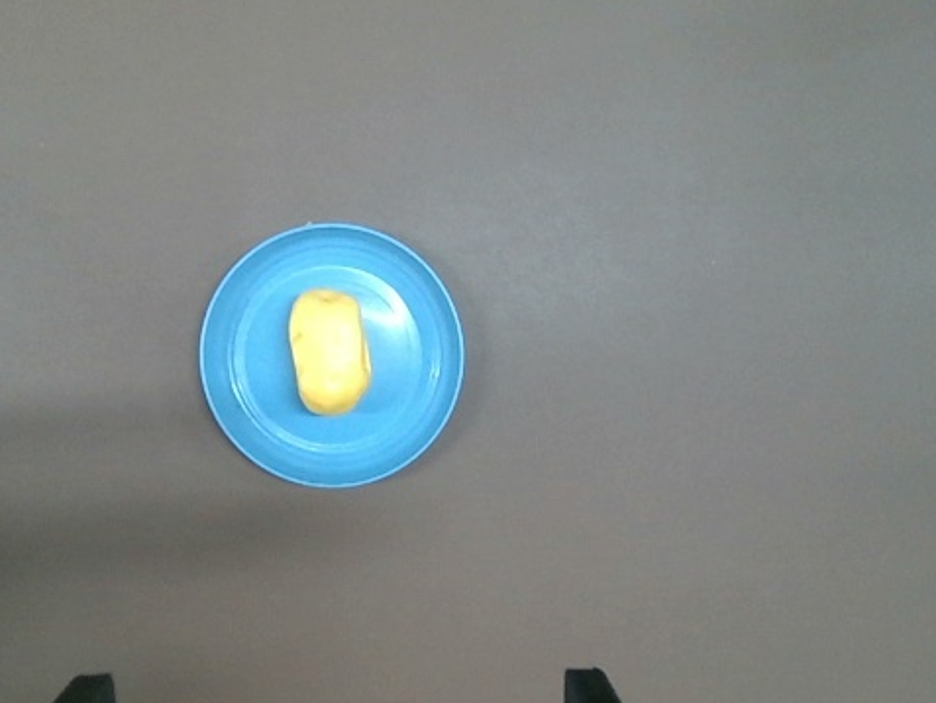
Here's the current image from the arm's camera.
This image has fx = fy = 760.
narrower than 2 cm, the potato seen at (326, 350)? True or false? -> false
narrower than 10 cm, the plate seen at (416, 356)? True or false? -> false
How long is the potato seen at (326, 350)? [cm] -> 8.9 cm end to end.
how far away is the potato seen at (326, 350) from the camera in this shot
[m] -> 0.538 m or so.
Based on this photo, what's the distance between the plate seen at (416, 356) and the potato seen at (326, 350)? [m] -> About 0.079 m.
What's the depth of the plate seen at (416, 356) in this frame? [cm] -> 58.2 cm or so.
